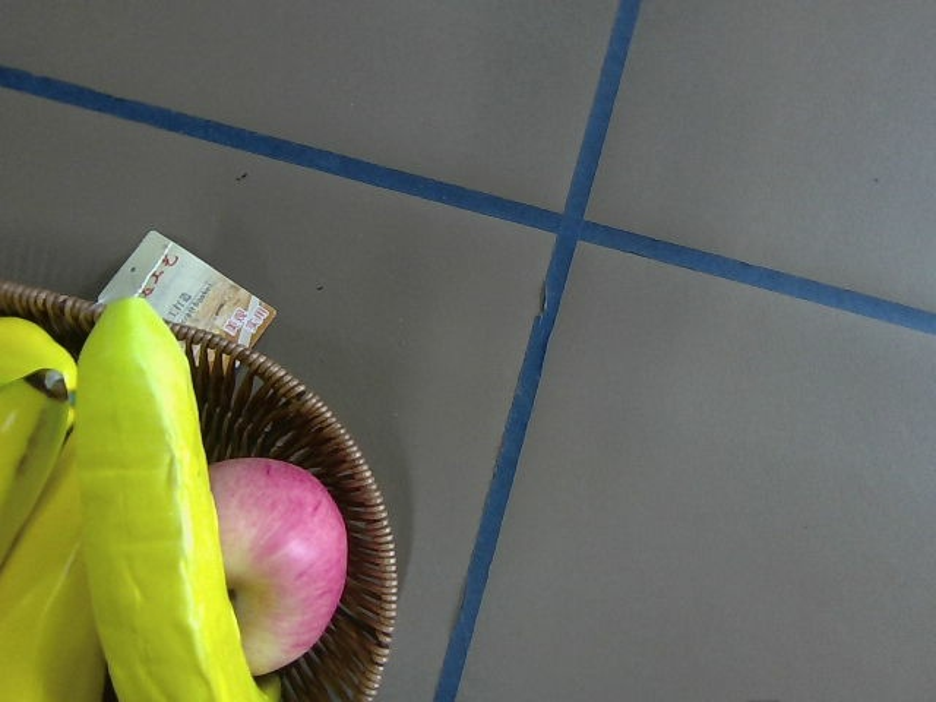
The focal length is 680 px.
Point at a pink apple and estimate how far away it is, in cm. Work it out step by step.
Position in the image: (287, 549)
Endpoints: (271, 459), (302, 654)
Apparent span = sqrt((302 - 271)**2 + (654 - 459)**2) = 197 px
Actual span ~ 7.5 cm
Depth = focal length * actual span / apparent span = 680 * 7.5 / 197 = 25.9 cm
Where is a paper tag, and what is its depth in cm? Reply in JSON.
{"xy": [182, 293], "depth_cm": 31.6}
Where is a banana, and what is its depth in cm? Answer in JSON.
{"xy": [146, 497], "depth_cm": 20.0}
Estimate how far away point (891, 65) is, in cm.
32.8
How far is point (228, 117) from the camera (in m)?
0.324
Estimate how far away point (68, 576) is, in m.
0.239
